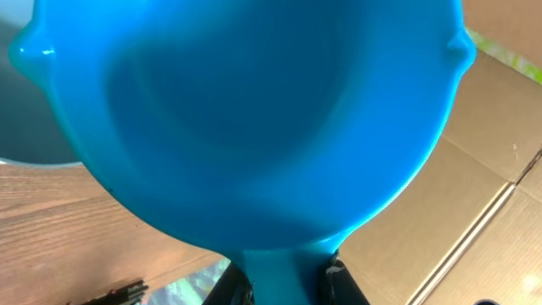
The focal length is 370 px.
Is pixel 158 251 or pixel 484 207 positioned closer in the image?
pixel 158 251

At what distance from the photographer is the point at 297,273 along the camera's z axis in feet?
0.285

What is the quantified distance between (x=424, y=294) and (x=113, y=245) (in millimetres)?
691

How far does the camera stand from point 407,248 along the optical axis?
2.840 feet

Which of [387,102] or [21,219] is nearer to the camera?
[387,102]

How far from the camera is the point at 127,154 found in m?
0.093

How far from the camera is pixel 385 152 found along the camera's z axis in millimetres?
100

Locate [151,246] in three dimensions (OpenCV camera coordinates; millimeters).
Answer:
(-190, 150, 608)

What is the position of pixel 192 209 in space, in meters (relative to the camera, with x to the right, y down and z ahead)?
(-0.019, 0.014, 0.093)

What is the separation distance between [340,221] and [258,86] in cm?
5.4

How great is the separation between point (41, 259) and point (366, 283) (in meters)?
0.708

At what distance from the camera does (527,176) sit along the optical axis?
2.563 feet

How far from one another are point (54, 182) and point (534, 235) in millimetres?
895

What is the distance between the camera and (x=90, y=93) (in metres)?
0.094

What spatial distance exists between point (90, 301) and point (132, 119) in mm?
568

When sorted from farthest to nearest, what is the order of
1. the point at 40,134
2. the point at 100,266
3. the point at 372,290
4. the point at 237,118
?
the point at 372,290 → the point at 100,266 → the point at 40,134 → the point at 237,118

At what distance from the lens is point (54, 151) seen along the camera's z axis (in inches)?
8.26

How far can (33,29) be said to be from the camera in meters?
0.083

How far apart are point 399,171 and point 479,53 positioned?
0.890m

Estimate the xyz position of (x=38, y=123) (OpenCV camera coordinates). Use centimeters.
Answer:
(-12.9, -1.6, 21.4)

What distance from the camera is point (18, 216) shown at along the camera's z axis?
0.354m

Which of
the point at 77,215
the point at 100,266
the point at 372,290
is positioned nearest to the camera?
the point at 77,215

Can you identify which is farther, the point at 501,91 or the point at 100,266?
the point at 501,91
